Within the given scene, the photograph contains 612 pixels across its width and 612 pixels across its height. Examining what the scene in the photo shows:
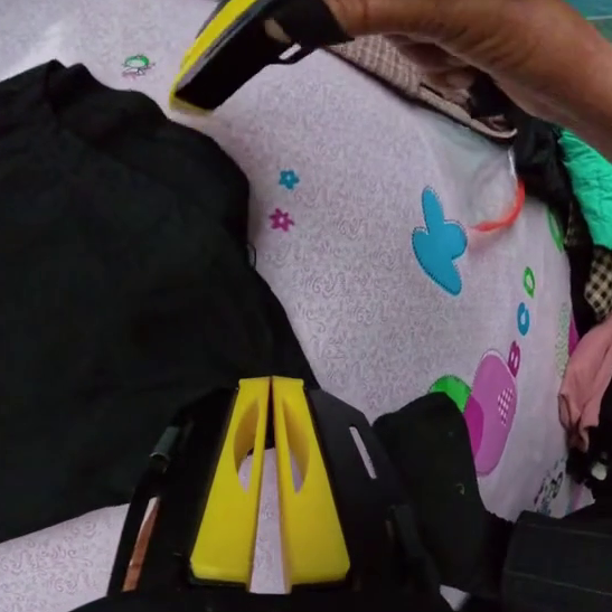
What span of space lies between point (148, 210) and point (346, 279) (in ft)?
0.417

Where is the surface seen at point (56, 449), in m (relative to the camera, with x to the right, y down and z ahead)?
(-0.116, 0.061, 0.105)

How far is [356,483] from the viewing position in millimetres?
74

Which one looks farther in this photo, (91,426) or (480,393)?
(480,393)

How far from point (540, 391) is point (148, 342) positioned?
1.617 feet

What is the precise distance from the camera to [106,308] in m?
0.127

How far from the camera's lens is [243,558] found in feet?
0.168

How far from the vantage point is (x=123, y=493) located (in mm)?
118

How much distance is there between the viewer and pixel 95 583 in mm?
105

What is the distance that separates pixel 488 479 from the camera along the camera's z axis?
294 millimetres

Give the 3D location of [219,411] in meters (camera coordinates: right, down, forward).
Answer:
(-0.028, 0.034, 0.096)

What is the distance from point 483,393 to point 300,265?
23.2 centimetres

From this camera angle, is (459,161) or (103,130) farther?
(459,161)

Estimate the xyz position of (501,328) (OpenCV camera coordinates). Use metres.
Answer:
(0.215, 0.013, 0.316)

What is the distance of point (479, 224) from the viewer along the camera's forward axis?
1.014 feet

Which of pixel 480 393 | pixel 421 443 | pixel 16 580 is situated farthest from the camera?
pixel 480 393

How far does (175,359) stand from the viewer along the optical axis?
14.3cm

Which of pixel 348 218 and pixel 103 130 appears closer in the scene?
pixel 103 130

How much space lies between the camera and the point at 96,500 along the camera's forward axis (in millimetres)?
111

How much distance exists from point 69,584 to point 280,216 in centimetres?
26.1

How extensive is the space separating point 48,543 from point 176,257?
0.174 m

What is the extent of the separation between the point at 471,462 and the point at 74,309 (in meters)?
0.295

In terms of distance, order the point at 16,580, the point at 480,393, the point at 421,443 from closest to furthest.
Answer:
the point at 16,580 < the point at 421,443 < the point at 480,393
